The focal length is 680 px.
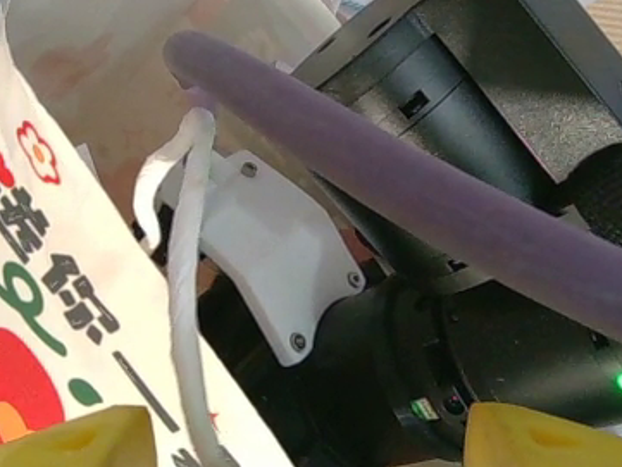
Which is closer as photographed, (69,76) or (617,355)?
(617,355)

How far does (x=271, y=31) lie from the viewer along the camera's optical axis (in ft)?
0.825

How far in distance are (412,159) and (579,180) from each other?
73 millimetres

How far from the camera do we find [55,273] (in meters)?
0.175

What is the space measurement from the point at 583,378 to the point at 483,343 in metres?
0.024

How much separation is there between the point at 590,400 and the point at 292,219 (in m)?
0.108

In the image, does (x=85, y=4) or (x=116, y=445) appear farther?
(x=85, y=4)

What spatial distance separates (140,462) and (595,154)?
0.329ft

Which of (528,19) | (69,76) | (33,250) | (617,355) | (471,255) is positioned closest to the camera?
(471,255)

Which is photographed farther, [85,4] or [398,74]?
[85,4]

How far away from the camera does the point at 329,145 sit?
8.0 centimetres

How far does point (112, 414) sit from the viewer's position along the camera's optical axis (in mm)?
87

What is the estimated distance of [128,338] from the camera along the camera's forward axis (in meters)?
0.168

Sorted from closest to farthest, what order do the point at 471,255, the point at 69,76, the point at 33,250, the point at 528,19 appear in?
the point at 471,255 → the point at 528,19 → the point at 33,250 → the point at 69,76

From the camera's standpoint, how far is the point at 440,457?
7.77 inches

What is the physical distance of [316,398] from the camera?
0.211m

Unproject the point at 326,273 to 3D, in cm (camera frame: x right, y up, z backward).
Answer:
(0.5, -1.3, -23.1)

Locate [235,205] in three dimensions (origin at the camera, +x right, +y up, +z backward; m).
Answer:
(-0.024, 0.009, -0.216)

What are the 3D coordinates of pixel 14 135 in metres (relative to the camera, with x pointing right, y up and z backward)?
(-0.070, 0.023, -0.158)

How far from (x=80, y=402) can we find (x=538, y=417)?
0.150 meters

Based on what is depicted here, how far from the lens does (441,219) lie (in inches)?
2.89

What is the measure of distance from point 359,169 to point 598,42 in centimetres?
9.6

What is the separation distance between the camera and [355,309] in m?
0.209
